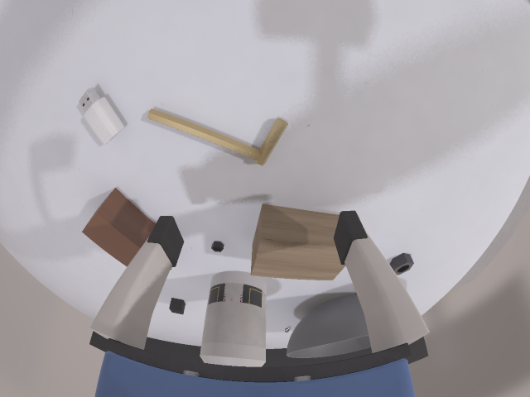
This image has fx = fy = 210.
aligned with the block located at [295, 245] within 5 cm?
Yes

How far to go forward till I'm level with the hex key, in cm? Roughly is fine. Use a full sentence.
Measured along the approach axis, the fingertips are short of the hex key by 3 cm.

What's the distance between the gripper's fingertips and the plug, in cm? Roughly is fine. Use a full sentence.
The plug sits 12 cm from the gripper's fingertips.

Gripper fingertips — closer to the nut located at [217, 246] or the bottle? Use a full sentence.
The jaws are nearer to one of the nut located at [217, 246] and the bottle, namely the nut.

